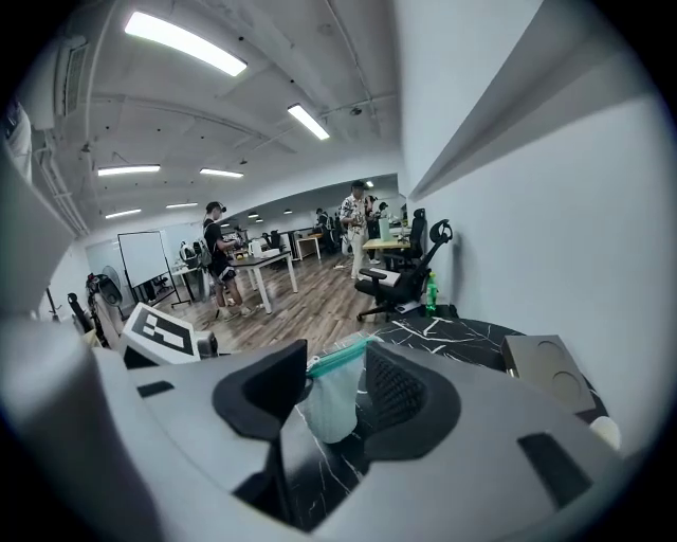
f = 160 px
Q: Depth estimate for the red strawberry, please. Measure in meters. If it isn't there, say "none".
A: none
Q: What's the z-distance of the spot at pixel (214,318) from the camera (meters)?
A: 2.14 m
